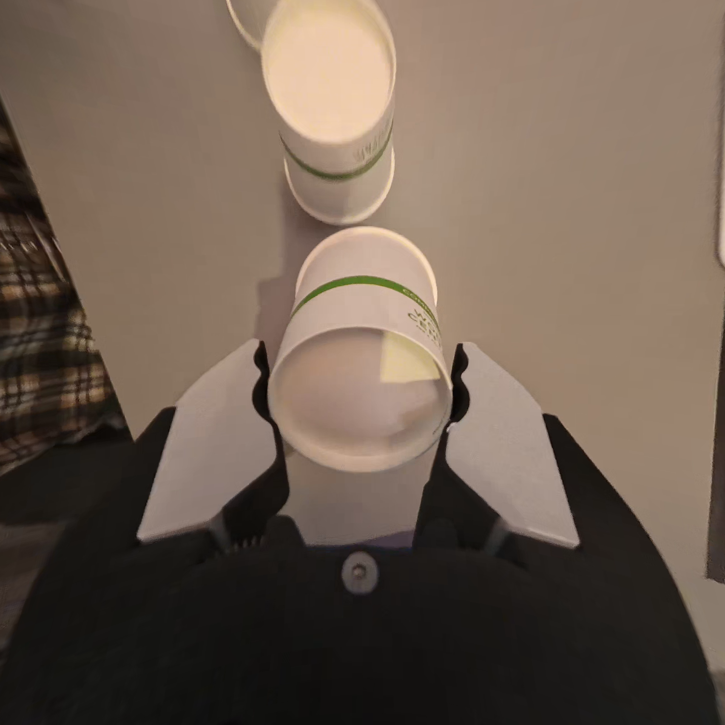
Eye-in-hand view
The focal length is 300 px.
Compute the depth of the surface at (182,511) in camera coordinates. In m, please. 0.061 metres
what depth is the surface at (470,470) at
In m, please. 0.071 metres
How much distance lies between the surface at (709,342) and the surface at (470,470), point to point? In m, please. 0.382 metres
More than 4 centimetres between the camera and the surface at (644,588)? yes
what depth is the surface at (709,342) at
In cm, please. 29.2 centimetres
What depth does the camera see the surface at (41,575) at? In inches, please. 2.0 inches
